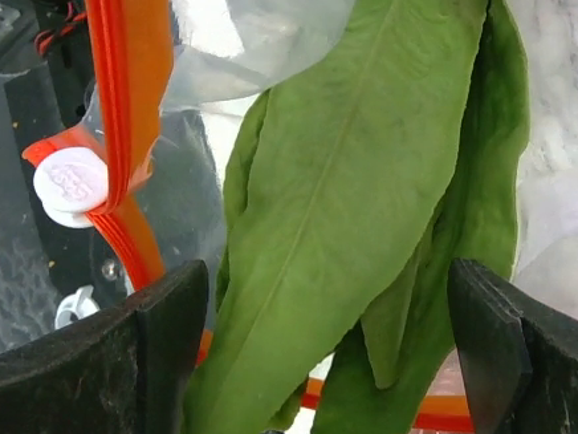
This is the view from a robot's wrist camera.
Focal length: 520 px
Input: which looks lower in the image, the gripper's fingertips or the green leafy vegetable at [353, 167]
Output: The gripper's fingertips.
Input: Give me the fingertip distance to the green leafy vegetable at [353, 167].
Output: Approximately 3.7 cm.
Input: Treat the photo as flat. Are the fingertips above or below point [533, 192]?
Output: Below.
